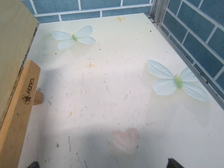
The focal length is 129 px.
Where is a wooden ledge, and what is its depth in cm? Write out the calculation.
Pixel: (10, 128)
Endpoints: (0, 130), (24, 139)
Size in the image = √((24 - 0)² + (139 - 130)²) = 26 px
Real size ≈ 2.3 cm
Depth = focal length · real size / size in the image = 129 · 2.3 / 26 = 11.4 cm
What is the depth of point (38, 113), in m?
0.20
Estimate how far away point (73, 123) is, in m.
0.18
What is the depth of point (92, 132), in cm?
17.5
